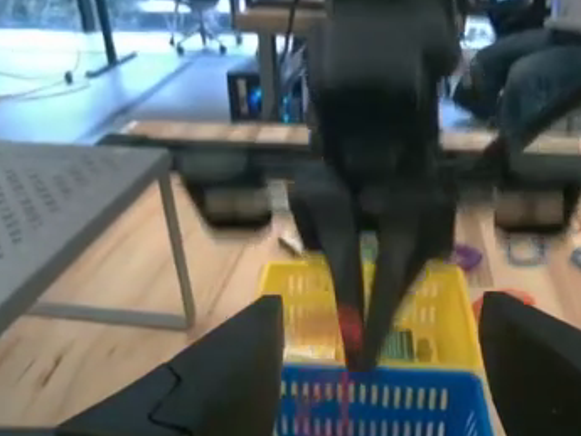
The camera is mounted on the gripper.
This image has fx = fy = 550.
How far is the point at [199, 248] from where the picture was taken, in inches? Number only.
22.4
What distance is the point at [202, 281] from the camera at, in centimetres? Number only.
51.6
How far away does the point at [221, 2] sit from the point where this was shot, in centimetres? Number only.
435.0
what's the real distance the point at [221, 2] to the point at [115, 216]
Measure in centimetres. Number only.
438.6
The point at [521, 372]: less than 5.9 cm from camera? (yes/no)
No.
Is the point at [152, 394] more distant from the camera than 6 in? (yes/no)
No.
